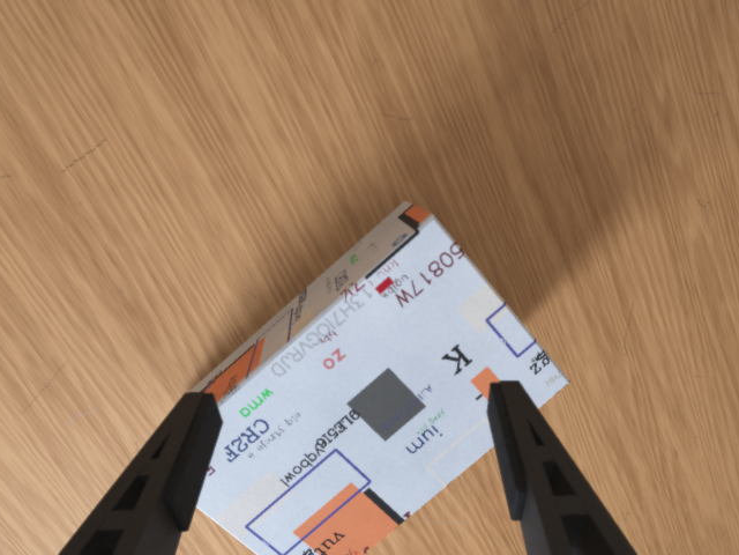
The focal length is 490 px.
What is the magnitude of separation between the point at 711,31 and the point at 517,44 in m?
0.068

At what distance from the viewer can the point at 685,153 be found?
17.0cm

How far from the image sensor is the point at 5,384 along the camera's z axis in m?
0.163

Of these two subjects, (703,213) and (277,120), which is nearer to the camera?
(277,120)

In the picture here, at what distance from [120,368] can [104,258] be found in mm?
37

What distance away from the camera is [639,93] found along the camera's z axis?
16.3cm

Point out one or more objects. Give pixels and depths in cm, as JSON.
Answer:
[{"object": "box", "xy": [365, 394], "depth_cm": 13.3}]

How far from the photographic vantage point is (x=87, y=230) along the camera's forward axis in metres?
0.155

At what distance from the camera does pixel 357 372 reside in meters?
0.132

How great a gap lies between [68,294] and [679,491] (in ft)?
0.808

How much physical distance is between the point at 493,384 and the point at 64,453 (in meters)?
0.150

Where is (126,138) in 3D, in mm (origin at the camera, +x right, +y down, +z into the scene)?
(-72, -41, 150)

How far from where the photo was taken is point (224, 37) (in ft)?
0.479

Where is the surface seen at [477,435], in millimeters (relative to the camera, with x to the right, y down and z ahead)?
(31, 45, 140)

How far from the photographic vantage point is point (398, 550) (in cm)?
19.6

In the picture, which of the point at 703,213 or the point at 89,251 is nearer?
the point at 89,251

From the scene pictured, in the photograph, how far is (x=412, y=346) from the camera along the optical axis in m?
0.131
